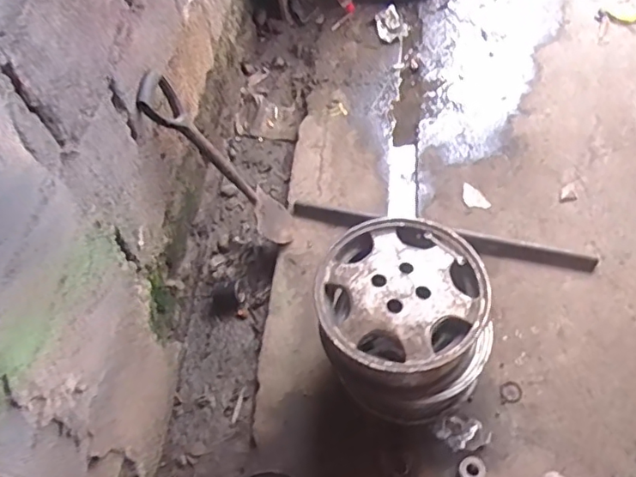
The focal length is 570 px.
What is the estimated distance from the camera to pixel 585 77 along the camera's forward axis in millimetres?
2003

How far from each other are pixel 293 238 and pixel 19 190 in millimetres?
908

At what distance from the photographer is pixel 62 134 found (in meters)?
0.985

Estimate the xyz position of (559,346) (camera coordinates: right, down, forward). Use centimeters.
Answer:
(63.3, 28.2, 147.1)

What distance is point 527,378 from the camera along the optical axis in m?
1.421

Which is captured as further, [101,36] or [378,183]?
[378,183]

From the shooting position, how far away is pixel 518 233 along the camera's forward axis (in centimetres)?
168.0

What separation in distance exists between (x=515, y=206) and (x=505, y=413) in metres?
0.657

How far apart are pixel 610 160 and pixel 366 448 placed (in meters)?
1.189

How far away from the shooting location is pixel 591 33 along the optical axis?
212.9 cm

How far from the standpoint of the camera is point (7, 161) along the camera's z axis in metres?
0.833

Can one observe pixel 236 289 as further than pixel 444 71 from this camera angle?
No

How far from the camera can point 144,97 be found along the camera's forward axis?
1267mm

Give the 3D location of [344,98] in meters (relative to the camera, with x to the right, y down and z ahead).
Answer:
(0.097, -0.507, 2.048)

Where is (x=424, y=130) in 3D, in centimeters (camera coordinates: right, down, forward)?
(36.1, -36.4, 191.0)

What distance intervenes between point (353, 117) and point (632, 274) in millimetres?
1006

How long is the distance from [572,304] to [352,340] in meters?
0.709

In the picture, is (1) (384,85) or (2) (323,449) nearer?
(2) (323,449)

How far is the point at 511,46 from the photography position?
2140 millimetres

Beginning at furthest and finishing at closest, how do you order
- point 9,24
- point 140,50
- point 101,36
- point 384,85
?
point 384,85 → point 140,50 → point 101,36 → point 9,24

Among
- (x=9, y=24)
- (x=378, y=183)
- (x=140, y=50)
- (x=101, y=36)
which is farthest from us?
(x=378, y=183)

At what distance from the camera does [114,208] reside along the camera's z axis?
3.812ft

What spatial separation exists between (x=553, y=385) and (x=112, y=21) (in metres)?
1.306
